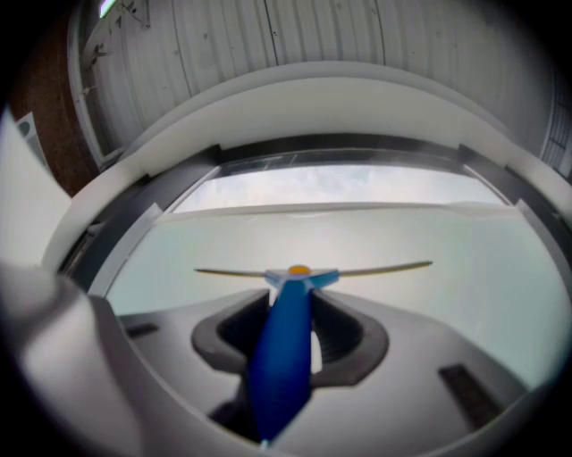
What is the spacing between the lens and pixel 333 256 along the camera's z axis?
0.196 meters

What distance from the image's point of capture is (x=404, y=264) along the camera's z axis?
16.2 cm

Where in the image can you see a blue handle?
[283, 357]

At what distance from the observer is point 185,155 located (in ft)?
2.558

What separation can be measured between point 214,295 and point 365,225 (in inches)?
11.09

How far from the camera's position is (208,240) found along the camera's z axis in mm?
263

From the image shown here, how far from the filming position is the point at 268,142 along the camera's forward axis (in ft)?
2.242

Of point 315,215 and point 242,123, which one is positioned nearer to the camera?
point 315,215

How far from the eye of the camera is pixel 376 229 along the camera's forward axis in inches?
8.55

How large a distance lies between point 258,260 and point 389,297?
0.198 m

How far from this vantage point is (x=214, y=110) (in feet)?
1.848

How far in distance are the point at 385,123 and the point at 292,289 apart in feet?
2.921

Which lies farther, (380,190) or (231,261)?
(380,190)

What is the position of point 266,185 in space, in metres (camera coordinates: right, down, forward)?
(-0.087, -0.160, 0.516)

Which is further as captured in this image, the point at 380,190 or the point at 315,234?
the point at 380,190

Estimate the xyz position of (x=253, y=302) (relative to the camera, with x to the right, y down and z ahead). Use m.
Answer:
(-0.024, 0.053, 0.083)

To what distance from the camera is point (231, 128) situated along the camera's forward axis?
2.126 ft

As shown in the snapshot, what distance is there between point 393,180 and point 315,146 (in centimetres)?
41.7
